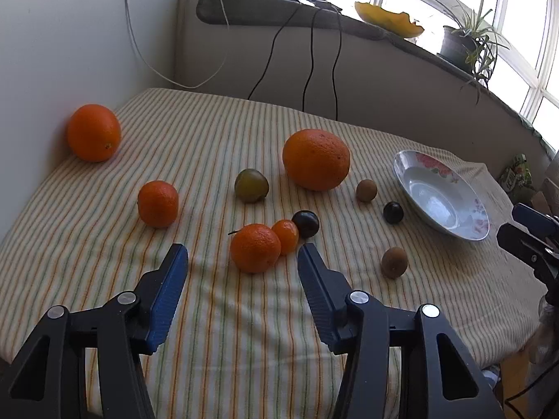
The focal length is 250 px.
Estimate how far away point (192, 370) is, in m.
0.12
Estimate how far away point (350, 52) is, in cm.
46.5
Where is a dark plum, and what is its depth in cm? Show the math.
Pixel: (306, 224)
Opposite edges: (300, 210), (313, 236)
Apparent size = √((313 − 300)² + (236 − 210)²) = 29 px
Physical size ≈ 2.5 cm
Depth = focal length × physical size / apparent size = 250 × 2.5 / 29 = 21.6 cm
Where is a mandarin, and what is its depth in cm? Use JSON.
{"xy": [255, 248], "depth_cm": 16.7}
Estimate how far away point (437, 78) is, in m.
0.46
